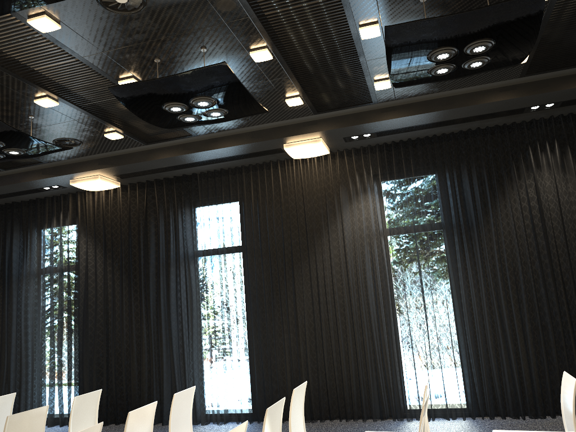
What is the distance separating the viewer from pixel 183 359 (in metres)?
6.81

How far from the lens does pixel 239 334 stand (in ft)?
21.9

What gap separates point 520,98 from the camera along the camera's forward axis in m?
5.47

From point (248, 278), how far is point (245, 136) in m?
1.90

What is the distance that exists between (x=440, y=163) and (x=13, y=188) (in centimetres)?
613

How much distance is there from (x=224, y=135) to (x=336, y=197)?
1.67 metres

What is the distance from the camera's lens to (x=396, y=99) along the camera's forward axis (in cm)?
563

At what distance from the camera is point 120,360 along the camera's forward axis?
7178 mm

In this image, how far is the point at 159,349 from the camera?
6.92 meters

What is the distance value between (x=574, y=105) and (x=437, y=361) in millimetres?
3406

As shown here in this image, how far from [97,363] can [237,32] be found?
5319 mm

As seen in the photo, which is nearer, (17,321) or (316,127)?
(316,127)

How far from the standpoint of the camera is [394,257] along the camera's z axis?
20.9ft

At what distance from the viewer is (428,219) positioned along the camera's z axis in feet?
20.5

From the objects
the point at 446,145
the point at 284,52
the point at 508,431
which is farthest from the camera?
the point at 446,145

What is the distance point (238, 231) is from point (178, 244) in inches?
36.4

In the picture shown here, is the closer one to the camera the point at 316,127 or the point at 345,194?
the point at 316,127

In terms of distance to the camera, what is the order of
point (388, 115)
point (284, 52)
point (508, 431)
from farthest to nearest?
point (388, 115) > point (284, 52) > point (508, 431)

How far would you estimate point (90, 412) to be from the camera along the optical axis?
4.43 metres

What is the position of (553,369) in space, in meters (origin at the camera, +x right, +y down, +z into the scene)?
(3.00, 1.74, 5.64)

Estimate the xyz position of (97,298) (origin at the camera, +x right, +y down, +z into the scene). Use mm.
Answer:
(-2802, 1212, 7339)

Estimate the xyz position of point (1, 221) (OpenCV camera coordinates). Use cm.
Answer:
(-465, 10, 811)
